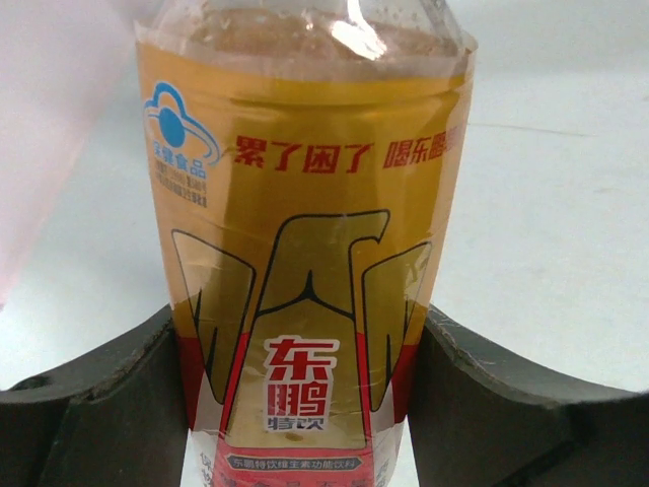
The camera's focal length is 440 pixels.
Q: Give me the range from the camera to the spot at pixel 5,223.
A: It's about 56.8 cm away.
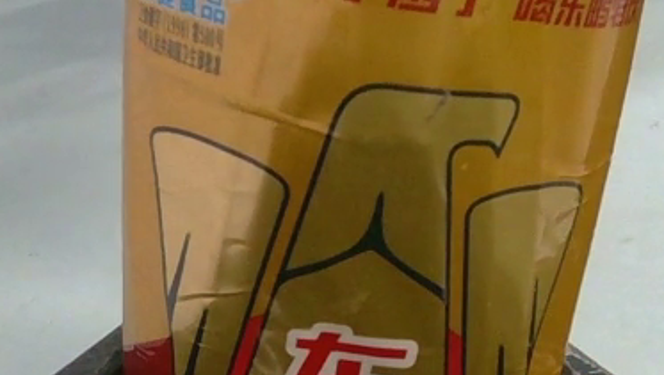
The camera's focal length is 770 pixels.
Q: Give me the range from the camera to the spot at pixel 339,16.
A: It's about 7.2 cm away.
